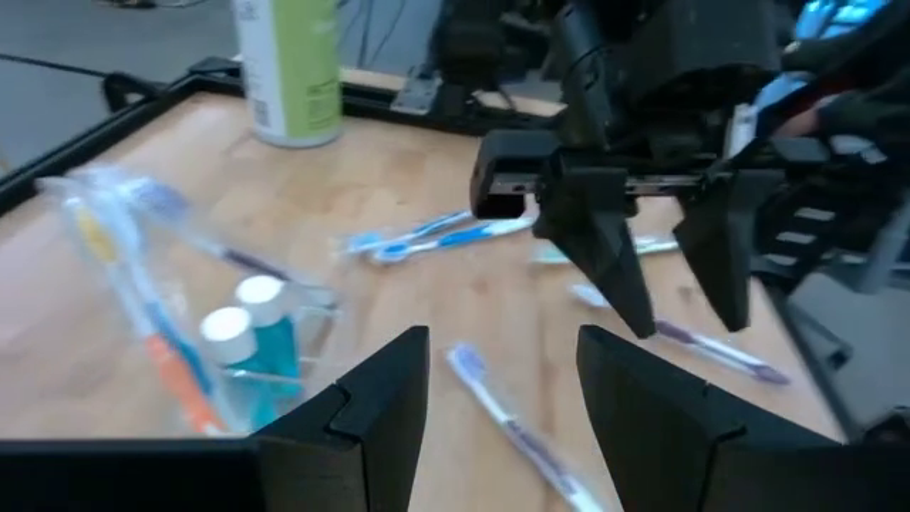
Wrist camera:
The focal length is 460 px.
**Question:** Would a straight-line move of 10 inches from the gripper's fingertips be too short to reach the white cap @ x=225, y=332?
**Answer:** Nope.

**Question:** Keeping the blue toothbrush @ x=395, y=251 where it is, which way must the white cap @ x=225, y=332 be moved to reach it, right or left?
**Answer:** Right.

**Question:** relative to the blue toothbrush @ x=395, y=251, is the white cap @ x=225, y=332 down or up in the photo
**Answer:** Down.

**Question:** Would the fingertips undershoot the level of the blue toothbrush @ x=395, y=251 were the gripper moved 20 inches forward along its axis?
**Answer:** Nope.

